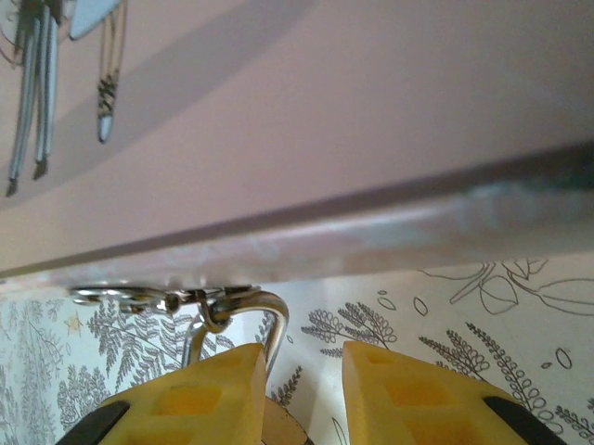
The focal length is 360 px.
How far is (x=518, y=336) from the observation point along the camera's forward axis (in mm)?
90

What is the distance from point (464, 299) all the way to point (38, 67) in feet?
0.373

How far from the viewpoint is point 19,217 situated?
0.067 metres

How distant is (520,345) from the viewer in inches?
3.51

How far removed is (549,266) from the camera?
8.8 cm

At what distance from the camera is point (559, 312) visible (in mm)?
85

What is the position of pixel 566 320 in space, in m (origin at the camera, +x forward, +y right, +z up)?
(0.084, 0.063, -0.023)

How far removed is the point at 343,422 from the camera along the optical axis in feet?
0.373

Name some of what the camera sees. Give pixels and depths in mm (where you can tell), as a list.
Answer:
- padlock [275, 343]: 130 mm
- ring [116, 297]

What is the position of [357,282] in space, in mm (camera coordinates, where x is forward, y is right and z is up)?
(118, 19, -19)

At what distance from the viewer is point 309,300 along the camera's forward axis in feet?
0.417

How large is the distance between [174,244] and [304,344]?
0.327 feet

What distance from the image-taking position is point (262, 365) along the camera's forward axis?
8.8 cm

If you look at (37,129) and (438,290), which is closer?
(37,129)

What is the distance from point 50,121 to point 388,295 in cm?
9.5

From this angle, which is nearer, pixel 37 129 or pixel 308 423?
pixel 37 129

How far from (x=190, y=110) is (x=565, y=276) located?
9.2cm

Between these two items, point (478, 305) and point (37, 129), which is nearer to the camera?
point (37, 129)
